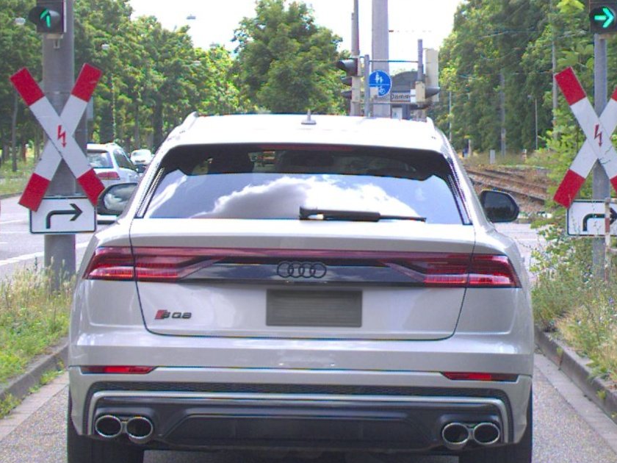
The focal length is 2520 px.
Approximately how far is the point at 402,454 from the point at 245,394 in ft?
2.21

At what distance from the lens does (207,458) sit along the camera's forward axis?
10611mm

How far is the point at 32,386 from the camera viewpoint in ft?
48.5

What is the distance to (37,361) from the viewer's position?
51.2 feet

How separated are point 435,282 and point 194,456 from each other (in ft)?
4.76

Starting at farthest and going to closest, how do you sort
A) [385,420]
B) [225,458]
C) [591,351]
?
[591,351] > [225,458] > [385,420]

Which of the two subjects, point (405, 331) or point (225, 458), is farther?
point (225, 458)

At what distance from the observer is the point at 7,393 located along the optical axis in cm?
1415

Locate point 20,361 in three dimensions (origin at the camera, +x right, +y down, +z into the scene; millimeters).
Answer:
(-1767, 789, 15548)

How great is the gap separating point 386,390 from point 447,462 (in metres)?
0.90

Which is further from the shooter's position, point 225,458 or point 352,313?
point 225,458

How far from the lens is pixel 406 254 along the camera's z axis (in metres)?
9.99

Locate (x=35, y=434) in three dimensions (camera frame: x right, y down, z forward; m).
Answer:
(-1.43, 1.06, 13.33)

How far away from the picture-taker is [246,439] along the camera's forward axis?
984 cm

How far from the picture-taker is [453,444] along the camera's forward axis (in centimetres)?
985

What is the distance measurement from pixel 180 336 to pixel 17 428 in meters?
3.72

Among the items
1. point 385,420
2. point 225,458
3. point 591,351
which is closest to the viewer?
point 385,420

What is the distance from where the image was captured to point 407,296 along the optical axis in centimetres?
996

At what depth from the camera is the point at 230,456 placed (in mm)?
10153

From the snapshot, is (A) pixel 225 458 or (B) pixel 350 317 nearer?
(B) pixel 350 317

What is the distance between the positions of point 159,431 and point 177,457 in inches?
28.2

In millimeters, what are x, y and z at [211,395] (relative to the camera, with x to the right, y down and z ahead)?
(-378, 634, 9898)

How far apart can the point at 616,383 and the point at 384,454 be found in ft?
19.5
